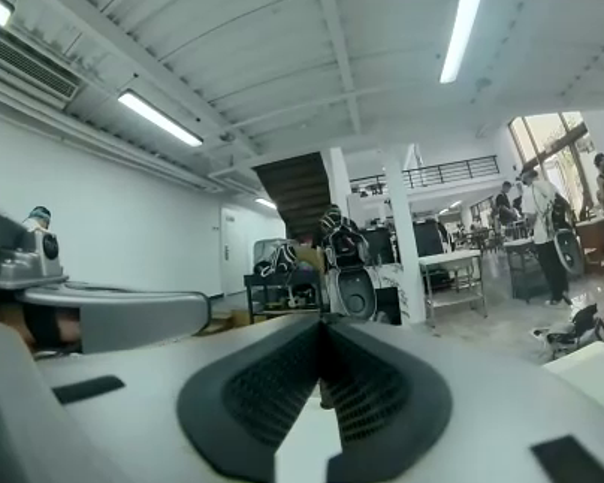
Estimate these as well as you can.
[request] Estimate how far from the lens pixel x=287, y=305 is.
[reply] Close to 314 centimeters.
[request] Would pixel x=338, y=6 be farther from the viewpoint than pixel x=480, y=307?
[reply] No.
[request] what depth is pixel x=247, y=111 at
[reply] It's 254 centimeters away.
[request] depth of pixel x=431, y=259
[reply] About 253 centimeters.
